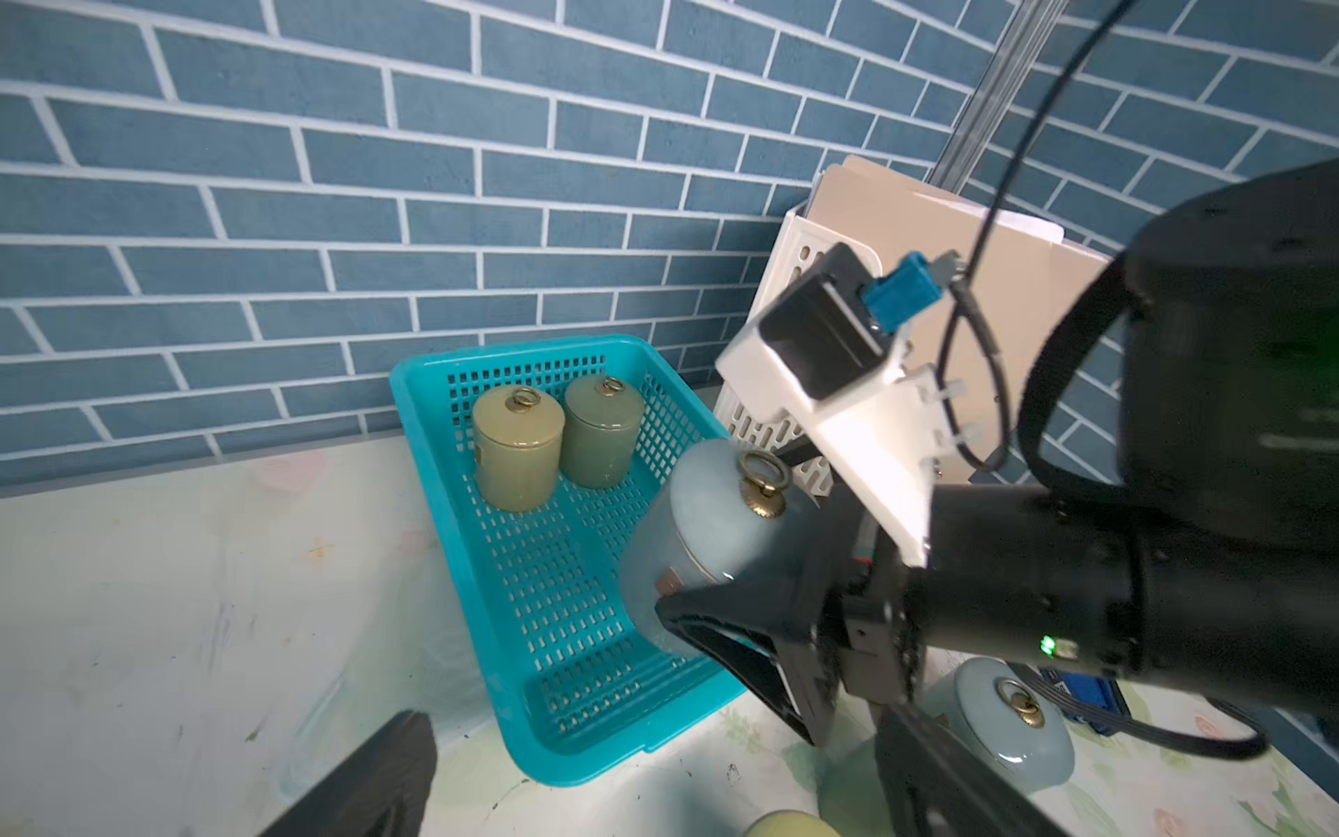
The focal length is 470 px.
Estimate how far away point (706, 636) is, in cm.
19.8
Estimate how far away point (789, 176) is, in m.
0.55
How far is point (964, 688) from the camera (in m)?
0.33
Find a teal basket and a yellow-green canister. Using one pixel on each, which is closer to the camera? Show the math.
Teal basket: at (593, 699), depth: about 35.3 cm
Yellow-green canister: at (518, 413), depth: about 41.1 cm
Comparison: 35.3 < 41.1
Closer: teal basket
